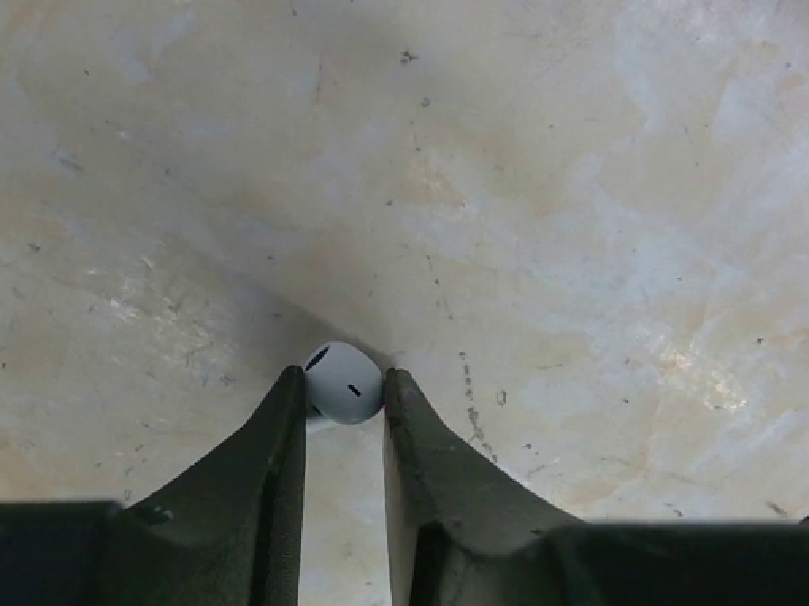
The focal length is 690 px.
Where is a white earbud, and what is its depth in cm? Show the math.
Pixel: (343, 376)
Edge pixels: (343, 343), (343, 422)
Apparent span = 422 - 343 = 79 px
Physical span ≈ 1.8 cm
Distance from the camera = focal length · physical span / apparent span = 690 · 1.8 / 79 = 15.7 cm
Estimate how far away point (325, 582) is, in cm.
18.0
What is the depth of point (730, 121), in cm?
13.2
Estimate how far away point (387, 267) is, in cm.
14.2
